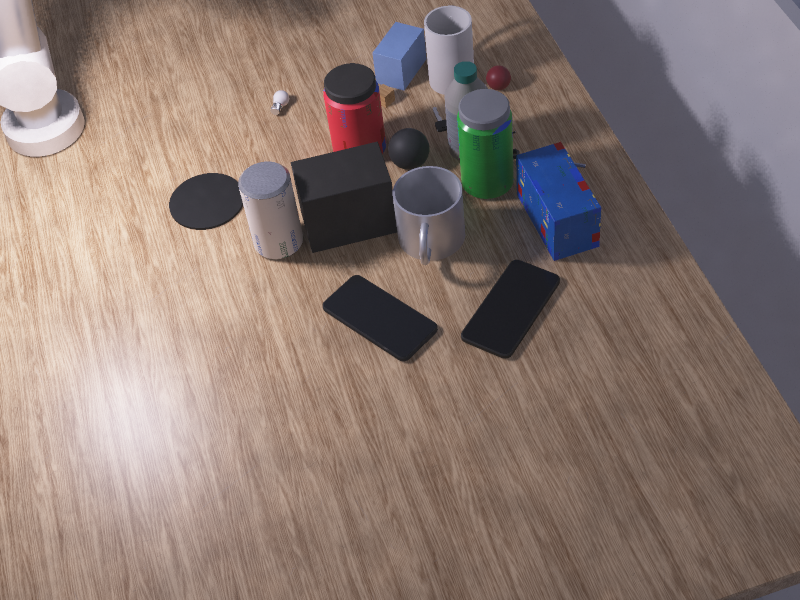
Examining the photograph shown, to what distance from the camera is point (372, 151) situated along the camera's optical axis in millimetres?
1663

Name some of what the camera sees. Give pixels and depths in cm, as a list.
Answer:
- can [271, 210]: 161.4 cm
- ball [498, 77]: 183.3 cm

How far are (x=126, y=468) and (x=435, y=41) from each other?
727 mm

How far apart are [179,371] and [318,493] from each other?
0.840 ft

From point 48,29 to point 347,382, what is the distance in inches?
34.25

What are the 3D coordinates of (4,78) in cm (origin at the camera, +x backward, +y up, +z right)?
(-174.4, 30.0, -53.5)

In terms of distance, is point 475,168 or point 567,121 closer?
point 475,168

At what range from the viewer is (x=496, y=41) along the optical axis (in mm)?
1929

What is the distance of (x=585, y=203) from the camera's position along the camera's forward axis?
5.263ft

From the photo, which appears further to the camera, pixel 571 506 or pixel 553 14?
pixel 553 14

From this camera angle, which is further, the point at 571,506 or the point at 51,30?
the point at 51,30

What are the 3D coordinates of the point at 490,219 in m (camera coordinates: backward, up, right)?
(-1.703, 0.106, 0.120)

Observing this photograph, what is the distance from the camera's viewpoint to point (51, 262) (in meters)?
1.72

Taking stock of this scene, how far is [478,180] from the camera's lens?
169.5cm

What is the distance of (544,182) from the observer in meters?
1.63

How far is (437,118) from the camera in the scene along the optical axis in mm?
1830

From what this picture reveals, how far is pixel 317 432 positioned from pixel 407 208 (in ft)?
1.14

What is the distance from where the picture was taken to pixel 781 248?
1.79 metres
